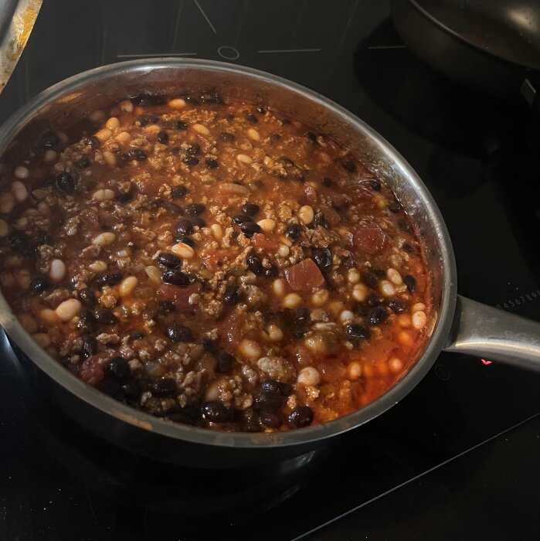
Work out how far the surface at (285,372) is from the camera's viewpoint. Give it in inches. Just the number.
18.9
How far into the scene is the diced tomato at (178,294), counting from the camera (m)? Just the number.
0.495
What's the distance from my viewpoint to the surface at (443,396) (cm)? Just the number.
52.2
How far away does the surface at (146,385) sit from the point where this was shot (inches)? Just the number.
18.0
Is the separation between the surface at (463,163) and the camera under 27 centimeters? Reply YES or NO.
NO
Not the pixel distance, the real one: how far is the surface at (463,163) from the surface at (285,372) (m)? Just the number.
0.248
